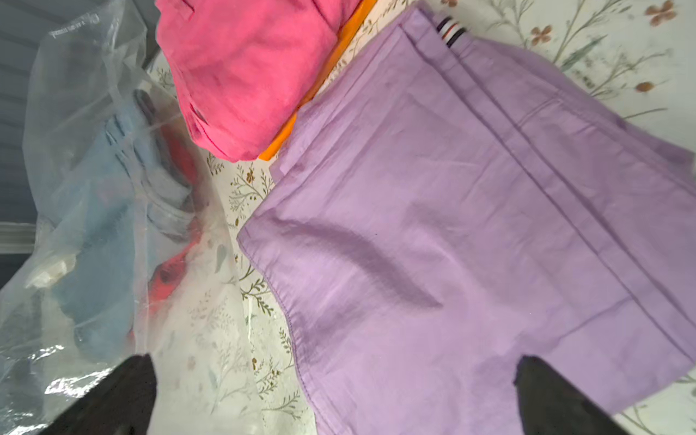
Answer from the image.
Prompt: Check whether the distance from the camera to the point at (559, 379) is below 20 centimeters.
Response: Yes.

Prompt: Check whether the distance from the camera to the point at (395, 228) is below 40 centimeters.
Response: Yes.

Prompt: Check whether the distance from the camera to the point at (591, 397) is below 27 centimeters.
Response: Yes.

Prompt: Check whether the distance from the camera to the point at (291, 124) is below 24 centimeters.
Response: No.

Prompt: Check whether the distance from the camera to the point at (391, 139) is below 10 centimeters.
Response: No.

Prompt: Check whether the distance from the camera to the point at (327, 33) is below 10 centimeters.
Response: No.

